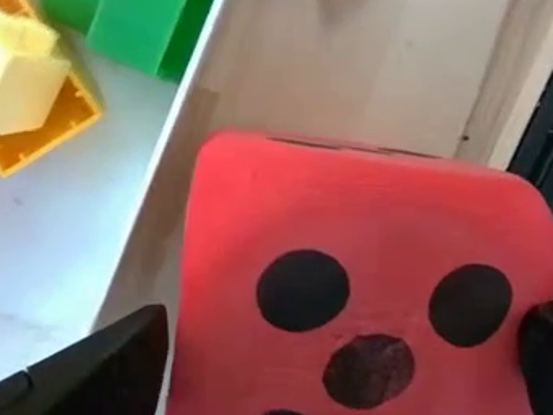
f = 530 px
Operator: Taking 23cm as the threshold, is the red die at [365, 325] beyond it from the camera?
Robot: No.
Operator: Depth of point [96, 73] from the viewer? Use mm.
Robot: Roughly 156mm.
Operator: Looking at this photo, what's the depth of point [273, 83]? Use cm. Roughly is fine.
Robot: Roughly 16cm.
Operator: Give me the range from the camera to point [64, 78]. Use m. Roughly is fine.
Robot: Roughly 0.13m.
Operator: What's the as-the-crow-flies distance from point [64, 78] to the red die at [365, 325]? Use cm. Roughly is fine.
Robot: Roughly 10cm.
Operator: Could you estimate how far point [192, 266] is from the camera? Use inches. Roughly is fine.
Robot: Roughly 4in.
